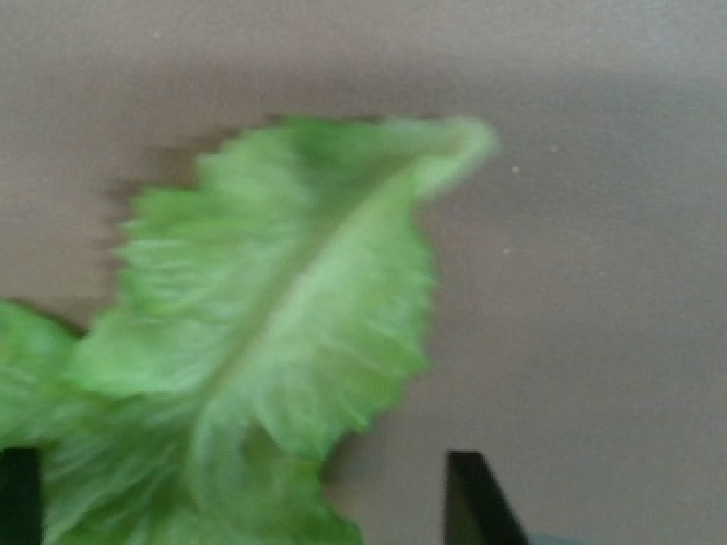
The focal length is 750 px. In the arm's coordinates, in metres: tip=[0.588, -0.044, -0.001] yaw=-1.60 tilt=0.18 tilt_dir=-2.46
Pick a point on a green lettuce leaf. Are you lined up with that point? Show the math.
Green lettuce leaf: pixel (259, 313)
Spot straight below the gripper: (251, 473)
Gap right in the picture: about 0.003 m
Gap up in the picture: about 0.040 m
Picture right, in the arm's axes = (cos(yaw), sin(yaw)) = (cos(-1.60), sin(-1.60)) = (-0.029, -1.000)
Picture up, in the arm's axes = (-sin(yaw), cos(yaw)) = (1.000, -0.029)
Move = gap right * picture right + gap up * picture up = 0.003 * (-0.029, -1.000) + 0.040 * (1.000, -0.029) = (0.040, -0.004) m
New position = tip + move = (0.588, -0.044) + (0.040, -0.004) = (0.628, -0.048) m
Distance to move = sqrt(0.040^2 + (-0.004)^2) = 0.040 m
Lined up (within 0.02 m)? 0.040 >= 0.02, so no
